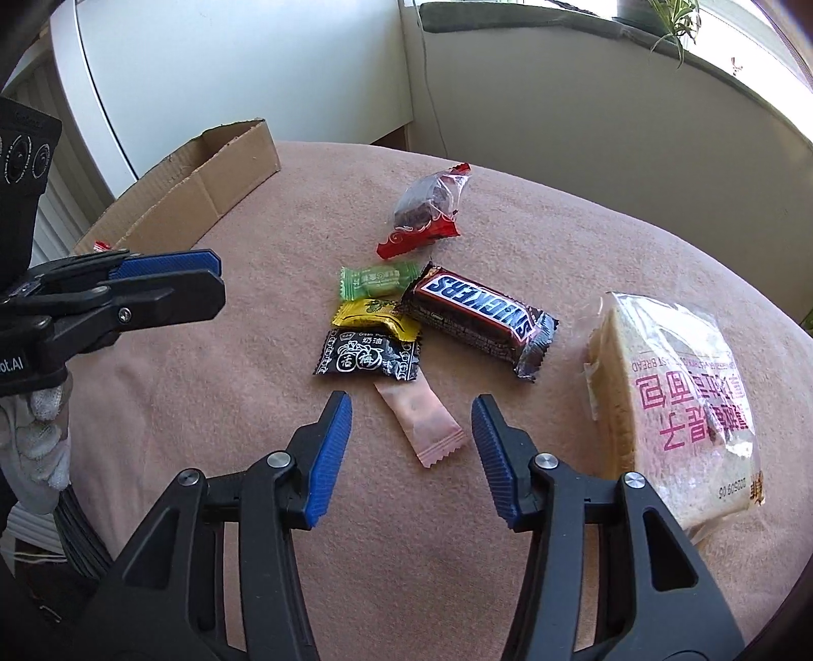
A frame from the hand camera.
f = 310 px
Against the pink sachet, is the cardboard box at column 202, row 178 positioned right or left in this shot?
Answer:
Left.
If the cardboard box at column 202, row 178 is the reference, is the pink sachet farther from the camera or closer?
Answer:
Closer.
Is the pink sachet narrow enough relative to a 2in gripper opening? Reply YES or NO.
Answer:
YES.
Should the pink sachet go down or up in the frame in order to reach the cardboard box at column 202, row 178?
Answer:
Up.
